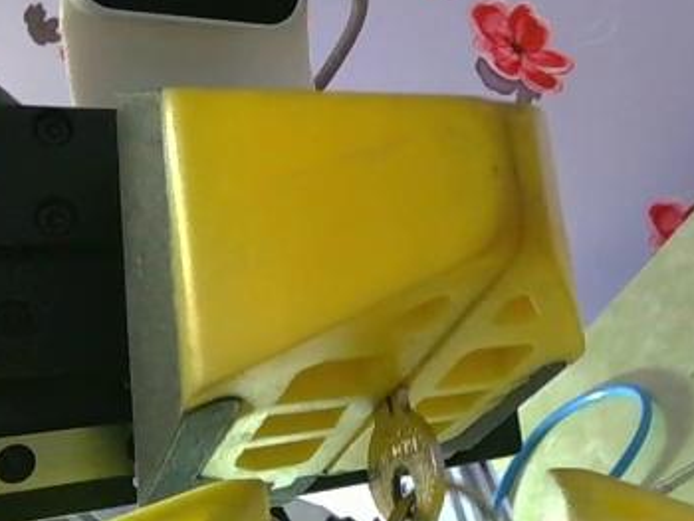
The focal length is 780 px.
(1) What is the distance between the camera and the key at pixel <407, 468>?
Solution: 9.3cm
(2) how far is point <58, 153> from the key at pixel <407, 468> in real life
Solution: 7.6cm
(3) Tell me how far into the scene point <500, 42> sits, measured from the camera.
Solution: 75.1cm
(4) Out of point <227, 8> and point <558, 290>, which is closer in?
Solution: point <558, 290>
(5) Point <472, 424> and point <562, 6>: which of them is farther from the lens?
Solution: point <562, 6>
